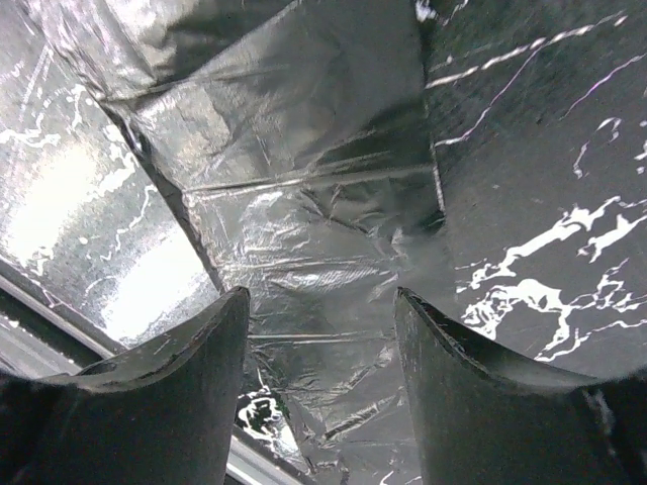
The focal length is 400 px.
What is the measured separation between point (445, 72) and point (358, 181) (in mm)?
52

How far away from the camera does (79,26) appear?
15.2 cm

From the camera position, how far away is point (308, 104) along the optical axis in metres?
0.153

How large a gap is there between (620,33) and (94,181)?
218 mm

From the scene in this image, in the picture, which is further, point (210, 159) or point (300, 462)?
point (300, 462)

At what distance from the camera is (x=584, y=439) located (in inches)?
1.80

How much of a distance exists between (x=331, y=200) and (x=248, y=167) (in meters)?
0.039

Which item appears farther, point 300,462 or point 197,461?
point 300,462

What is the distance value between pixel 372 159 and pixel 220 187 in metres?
0.069

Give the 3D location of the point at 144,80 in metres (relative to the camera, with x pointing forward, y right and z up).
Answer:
(0.158, -0.074, 0.067)

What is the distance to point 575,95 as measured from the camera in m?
0.138

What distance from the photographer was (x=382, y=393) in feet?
0.755

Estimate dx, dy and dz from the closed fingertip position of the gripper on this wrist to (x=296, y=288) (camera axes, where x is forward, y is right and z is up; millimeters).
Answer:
(52, -14, -2)

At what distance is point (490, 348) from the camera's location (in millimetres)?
88

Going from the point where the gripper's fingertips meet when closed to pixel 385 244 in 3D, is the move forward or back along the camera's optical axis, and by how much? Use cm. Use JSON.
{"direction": "forward", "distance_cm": 3.1}

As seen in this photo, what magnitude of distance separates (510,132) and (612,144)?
0.121 feet

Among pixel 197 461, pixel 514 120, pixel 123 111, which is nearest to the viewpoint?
pixel 197 461

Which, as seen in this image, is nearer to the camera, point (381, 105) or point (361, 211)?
point (381, 105)

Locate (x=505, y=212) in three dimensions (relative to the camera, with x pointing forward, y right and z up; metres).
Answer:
(0.164, 0.074, 0.014)

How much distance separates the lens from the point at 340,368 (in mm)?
225

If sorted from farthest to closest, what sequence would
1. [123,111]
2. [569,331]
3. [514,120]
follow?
[569,331] > [123,111] > [514,120]

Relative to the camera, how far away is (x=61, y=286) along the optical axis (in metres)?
0.228

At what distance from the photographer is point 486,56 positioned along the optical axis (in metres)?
0.136

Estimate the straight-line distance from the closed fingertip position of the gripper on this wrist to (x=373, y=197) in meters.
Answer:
0.050

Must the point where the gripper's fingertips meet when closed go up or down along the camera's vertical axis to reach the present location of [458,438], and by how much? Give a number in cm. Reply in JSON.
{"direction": "down", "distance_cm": 1.9}

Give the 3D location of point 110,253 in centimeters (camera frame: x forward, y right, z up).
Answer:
(20.9, -11.5, -0.3)

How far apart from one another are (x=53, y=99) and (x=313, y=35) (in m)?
0.117
